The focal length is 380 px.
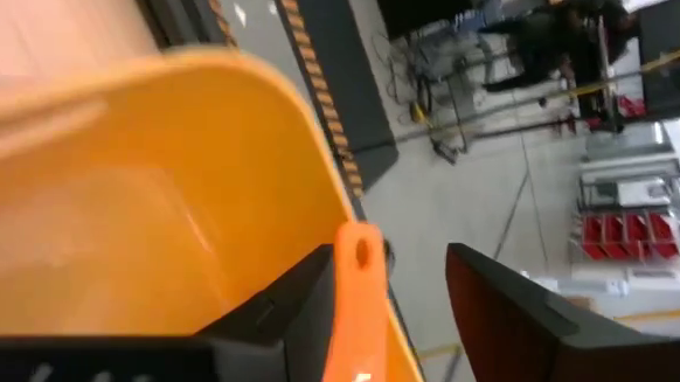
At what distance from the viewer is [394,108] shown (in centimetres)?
205.1

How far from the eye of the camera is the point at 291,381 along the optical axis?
2.42 inches

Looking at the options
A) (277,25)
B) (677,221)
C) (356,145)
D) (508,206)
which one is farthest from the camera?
(677,221)

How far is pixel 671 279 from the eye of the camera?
14.658ft

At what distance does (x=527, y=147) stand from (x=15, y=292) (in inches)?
186.18

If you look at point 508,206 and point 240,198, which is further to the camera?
point 508,206

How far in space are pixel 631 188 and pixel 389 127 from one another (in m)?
4.74

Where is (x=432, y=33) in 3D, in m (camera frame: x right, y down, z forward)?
(0.529, -0.898, 2.135)

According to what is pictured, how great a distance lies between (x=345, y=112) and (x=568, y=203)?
4.93 m

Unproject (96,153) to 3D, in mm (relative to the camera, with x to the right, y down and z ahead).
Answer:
(-82, -13, 130)

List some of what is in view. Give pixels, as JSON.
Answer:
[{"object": "orange cup", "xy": [354, 320]}]

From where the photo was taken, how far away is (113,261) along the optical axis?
0.14 meters

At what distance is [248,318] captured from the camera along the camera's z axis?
0.209 feet

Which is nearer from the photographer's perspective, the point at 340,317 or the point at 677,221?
the point at 340,317

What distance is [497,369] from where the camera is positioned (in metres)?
0.07

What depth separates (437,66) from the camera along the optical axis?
7.991ft

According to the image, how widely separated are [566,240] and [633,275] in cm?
89.9

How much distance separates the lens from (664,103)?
1.84 m
